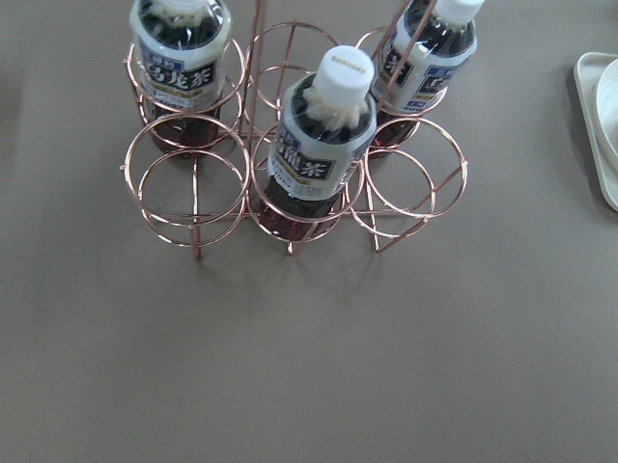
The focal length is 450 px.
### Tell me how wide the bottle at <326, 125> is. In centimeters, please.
5.6 centimeters

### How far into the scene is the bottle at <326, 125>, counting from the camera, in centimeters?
26.1 centimeters

